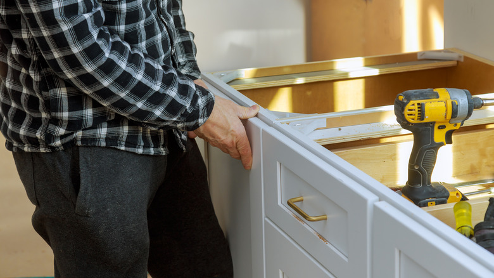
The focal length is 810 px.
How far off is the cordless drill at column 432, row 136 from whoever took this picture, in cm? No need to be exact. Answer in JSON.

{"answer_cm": 137}

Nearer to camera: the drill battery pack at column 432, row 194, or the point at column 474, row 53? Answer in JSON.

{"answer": "drill battery pack at column 432, row 194"}

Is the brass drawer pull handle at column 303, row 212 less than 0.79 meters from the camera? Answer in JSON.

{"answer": false}

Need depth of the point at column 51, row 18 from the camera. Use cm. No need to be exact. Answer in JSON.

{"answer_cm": 123}

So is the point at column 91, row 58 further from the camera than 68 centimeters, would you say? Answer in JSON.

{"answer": true}

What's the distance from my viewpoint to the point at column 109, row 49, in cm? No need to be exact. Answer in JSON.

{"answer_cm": 130}

